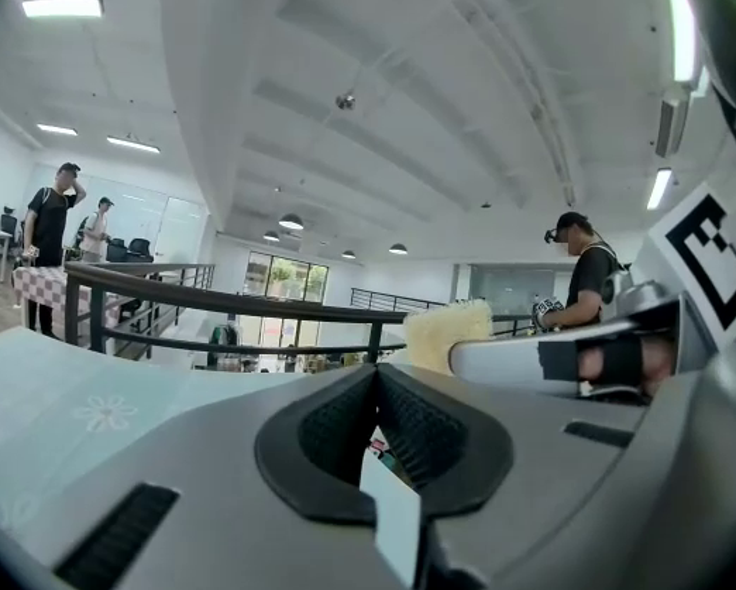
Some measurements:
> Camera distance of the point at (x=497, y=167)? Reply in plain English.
Looking through the camera, the point at (x=497, y=167) is about 301.3 cm away.
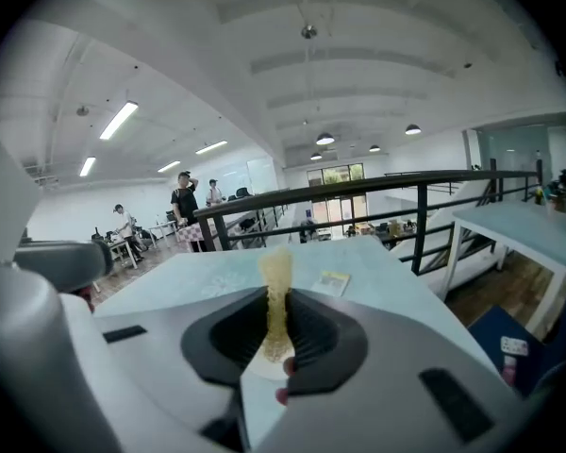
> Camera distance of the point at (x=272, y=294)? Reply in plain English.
Looking through the camera, the point at (x=272, y=294) is about 10.1 cm away.
